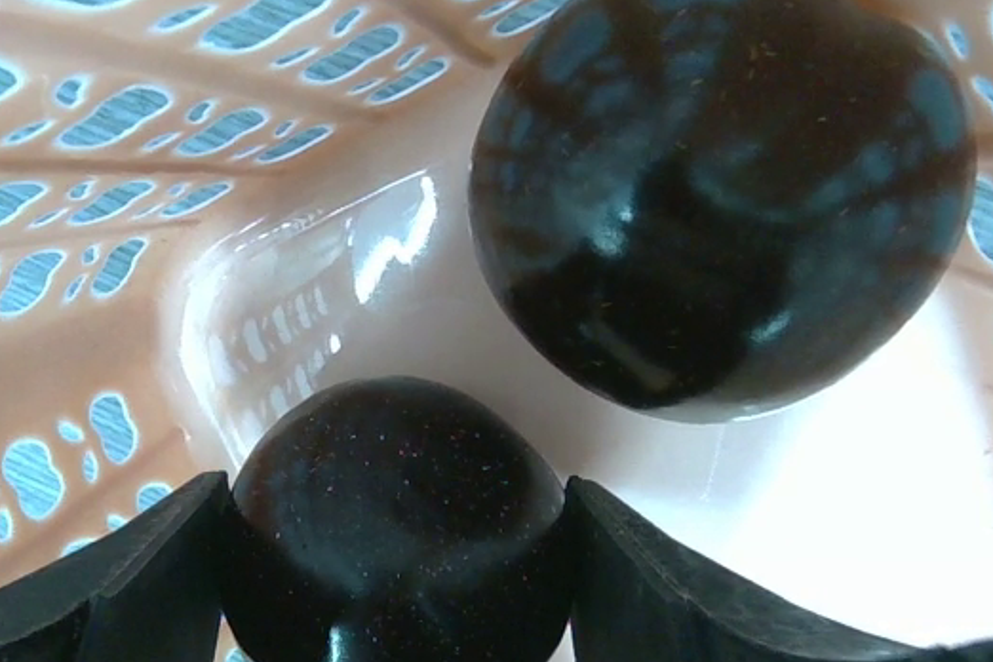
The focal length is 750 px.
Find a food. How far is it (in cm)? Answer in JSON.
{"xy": [725, 156], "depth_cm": 8.4}
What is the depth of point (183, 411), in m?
0.167
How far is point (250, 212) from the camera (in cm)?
15.2
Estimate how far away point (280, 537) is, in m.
0.118
